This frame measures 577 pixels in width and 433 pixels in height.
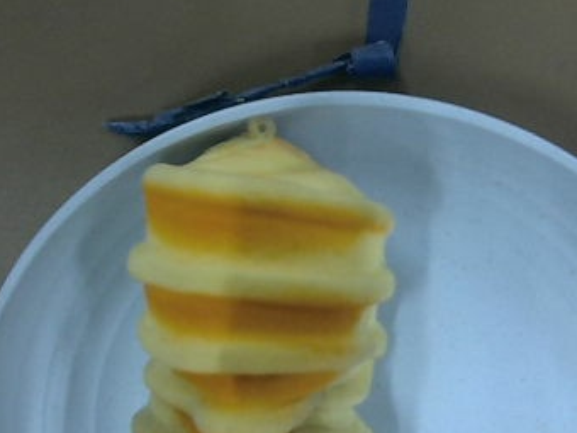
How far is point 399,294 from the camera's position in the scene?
0.215 m

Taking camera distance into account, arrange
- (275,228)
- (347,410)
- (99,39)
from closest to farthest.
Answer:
(275,228) < (347,410) < (99,39)

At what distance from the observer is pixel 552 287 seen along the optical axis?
0.682 ft

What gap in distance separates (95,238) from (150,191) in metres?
0.038

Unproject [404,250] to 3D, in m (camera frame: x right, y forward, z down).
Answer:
(0.031, 0.212, 0.009)

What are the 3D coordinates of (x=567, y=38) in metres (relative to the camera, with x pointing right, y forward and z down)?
(0.071, 0.198, -0.045)

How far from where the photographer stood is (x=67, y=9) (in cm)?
21.2

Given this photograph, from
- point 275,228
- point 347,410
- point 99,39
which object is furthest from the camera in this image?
point 99,39

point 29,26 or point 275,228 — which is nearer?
point 275,228

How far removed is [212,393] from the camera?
173 mm

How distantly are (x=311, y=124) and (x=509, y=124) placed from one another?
0.157ft

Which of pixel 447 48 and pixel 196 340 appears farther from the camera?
pixel 447 48

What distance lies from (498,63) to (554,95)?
0.054 ft

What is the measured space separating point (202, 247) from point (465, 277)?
7.9cm

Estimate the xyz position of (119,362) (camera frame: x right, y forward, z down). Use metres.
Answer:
(-0.047, 0.220, 0.041)

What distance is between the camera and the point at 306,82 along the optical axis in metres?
0.208

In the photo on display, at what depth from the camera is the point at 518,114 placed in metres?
0.203

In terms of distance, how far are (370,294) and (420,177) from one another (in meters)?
0.041

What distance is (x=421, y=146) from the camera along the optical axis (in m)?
0.198

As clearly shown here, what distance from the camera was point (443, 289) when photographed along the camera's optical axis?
21.3cm

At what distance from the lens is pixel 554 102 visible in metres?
0.202

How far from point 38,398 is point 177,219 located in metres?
0.080

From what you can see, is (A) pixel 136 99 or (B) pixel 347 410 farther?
(A) pixel 136 99
